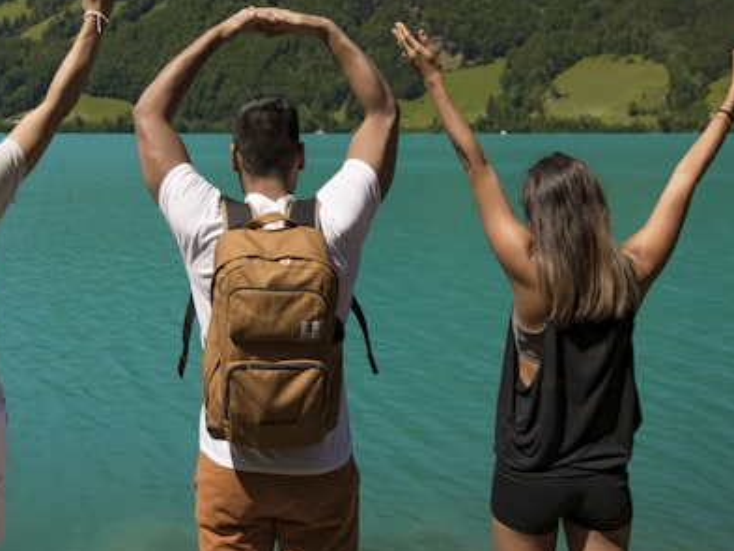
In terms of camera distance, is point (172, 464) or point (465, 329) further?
point (465, 329)

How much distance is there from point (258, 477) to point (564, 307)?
1.35m

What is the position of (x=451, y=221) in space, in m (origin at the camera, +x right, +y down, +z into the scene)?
(3.71, -2.65, 44.69)

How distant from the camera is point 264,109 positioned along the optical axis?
11.5 ft

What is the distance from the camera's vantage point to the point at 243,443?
11.3 ft

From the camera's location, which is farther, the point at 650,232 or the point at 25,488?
the point at 25,488

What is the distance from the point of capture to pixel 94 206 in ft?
158

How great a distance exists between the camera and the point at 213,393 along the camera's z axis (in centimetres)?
344

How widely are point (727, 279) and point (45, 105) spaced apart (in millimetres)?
28641

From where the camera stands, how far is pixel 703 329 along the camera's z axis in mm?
23167

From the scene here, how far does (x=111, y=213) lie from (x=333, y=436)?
142ft

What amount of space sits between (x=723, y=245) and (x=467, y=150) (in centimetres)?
3512

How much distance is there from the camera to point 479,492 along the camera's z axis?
1287 centimetres

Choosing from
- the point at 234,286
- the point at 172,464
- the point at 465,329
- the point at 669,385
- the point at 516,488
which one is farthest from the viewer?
the point at 465,329

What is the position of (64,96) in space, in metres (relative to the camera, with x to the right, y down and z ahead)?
(-1.32, -0.78, 3.87)

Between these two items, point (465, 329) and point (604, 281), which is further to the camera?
point (465, 329)

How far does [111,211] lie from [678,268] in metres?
26.8

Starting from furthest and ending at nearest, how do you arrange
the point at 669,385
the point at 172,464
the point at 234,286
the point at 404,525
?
the point at 669,385 > the point at 172,464 > the point at 404,525 > the point at 234,286

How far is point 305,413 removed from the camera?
343 centimetres

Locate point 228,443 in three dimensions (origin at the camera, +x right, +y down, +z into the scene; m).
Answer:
(-0.54, 0.63, 3.61)

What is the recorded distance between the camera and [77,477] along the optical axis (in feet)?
42.8

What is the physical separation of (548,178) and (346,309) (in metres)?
0.98

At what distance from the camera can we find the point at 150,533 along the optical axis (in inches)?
448
